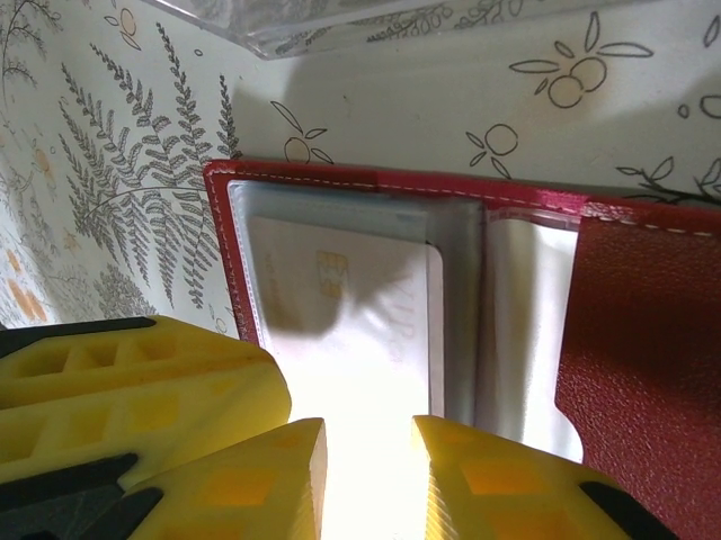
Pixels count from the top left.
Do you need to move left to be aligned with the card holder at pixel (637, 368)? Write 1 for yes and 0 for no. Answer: 0
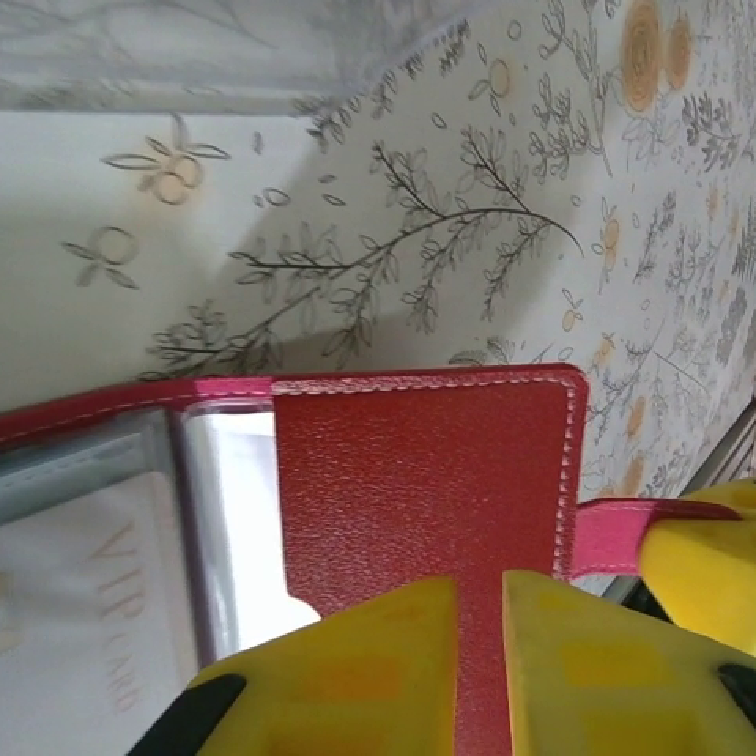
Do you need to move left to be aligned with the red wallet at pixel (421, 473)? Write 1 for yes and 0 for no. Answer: 1
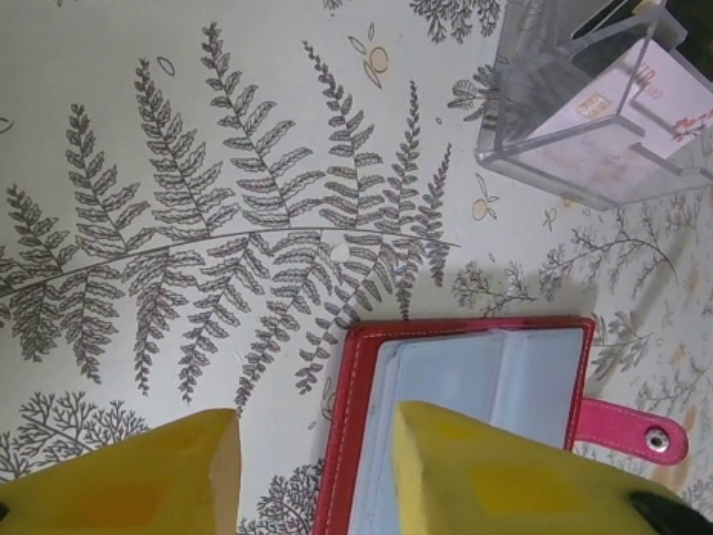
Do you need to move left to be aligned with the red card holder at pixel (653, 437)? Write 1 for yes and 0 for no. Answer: 0
